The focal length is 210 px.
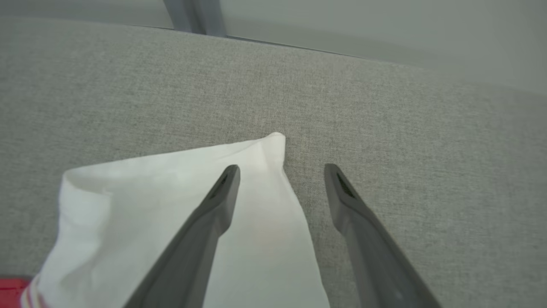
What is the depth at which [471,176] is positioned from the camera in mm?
141

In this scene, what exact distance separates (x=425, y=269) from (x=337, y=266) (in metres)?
0.05

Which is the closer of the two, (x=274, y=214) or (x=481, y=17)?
(x=274, y=214)

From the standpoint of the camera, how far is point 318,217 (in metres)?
0.12

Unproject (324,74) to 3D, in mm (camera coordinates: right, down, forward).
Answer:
(39, -60, 160)

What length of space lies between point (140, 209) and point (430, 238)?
0.17 m

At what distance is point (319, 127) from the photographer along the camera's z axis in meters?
0.14

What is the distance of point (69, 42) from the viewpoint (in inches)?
5.97

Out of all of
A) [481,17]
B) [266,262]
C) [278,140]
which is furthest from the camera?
[481,17]

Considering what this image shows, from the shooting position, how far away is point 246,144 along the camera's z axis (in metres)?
0.13

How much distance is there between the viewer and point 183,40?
0.16m

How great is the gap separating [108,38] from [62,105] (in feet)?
0.20

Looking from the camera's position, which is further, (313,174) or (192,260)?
(313,174)

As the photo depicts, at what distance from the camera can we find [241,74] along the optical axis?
0.503ft

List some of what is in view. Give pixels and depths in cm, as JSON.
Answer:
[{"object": "grey post", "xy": [192, 16], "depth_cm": 43.4}]

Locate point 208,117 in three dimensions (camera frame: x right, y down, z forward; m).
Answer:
(-0.042, -0.023, 0.137)

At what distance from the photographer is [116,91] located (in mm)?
139
